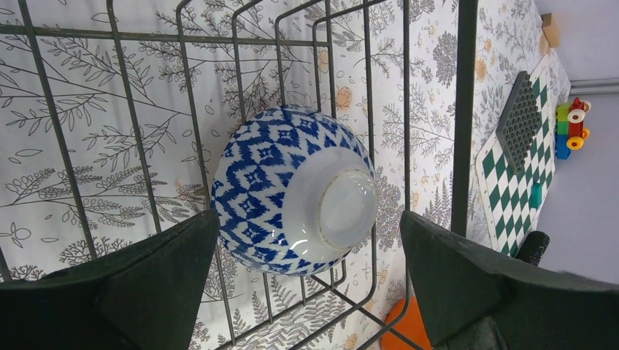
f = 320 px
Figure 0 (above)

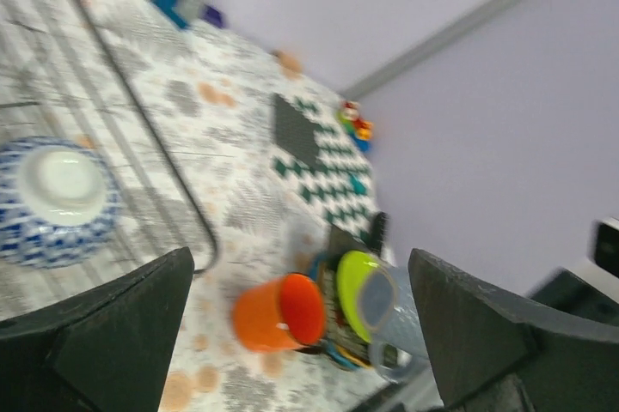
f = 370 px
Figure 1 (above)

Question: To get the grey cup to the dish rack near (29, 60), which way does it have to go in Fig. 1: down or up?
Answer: Up.

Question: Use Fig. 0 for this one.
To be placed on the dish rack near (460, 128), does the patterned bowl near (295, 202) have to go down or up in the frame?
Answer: Up.

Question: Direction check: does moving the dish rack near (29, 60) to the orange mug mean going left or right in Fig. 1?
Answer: Right.

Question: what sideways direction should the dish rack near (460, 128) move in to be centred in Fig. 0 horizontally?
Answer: Left.

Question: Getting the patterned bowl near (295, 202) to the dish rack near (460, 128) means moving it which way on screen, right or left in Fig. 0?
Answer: Right.

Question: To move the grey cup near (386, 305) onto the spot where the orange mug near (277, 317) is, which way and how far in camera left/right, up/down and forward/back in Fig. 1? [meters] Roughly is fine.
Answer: Left 0.08 meters, down 0.05 meters and forward 0.16 meters.

